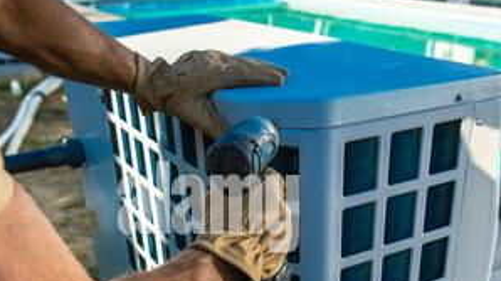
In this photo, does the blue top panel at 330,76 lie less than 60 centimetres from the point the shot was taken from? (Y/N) N
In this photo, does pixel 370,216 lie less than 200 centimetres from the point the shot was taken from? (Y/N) Y
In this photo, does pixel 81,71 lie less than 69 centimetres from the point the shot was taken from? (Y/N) N
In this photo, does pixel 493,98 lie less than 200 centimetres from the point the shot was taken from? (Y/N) Y
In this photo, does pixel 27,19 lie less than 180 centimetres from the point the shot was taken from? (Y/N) Y
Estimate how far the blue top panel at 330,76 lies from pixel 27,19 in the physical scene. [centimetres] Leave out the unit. 47.9
